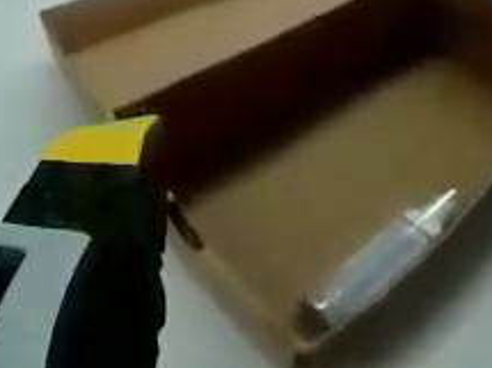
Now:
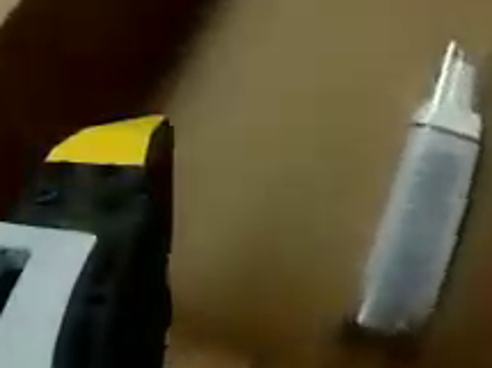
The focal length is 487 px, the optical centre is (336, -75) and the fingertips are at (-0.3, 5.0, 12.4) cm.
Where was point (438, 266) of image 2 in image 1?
[373, 290]
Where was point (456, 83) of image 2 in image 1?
[441, 209]
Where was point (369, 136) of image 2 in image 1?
[373, 219]
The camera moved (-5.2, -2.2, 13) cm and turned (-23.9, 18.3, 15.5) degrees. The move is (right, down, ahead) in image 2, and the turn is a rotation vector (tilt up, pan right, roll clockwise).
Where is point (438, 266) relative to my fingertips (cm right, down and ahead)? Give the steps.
In image 1: (373, 290)
Lens distortion: too large to triangulate
Depth by eye ≈ 13.1 cm
Right of the camera ≈ 3.4 cm
Down from the camera ≈ 11.4 cm
Offset = (right, down, depth) − fingertips = (3.4, 11.4, 13.1) − (-0.3, 5.0, 12.4) = (3.7, 6.4, 0.7) cm
Would the fingertips close on that exact spot? no
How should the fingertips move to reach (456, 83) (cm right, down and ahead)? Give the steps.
In image 1: (441, 209)
Lens distortion: too large to triangulate
Depth by eye ≈ 18.5 cm
Right of the camera ≈ 4.9 cm
Down from the camera ≈ 6.4 cm
Offset = (right, down, depth) − fingertips = (4.9, 6.4, 18.5) − (-0.3, 5.0, 12.4) = (5.2, 1.4, 6.1) cm
Would the fingertips close on that exact spot? no
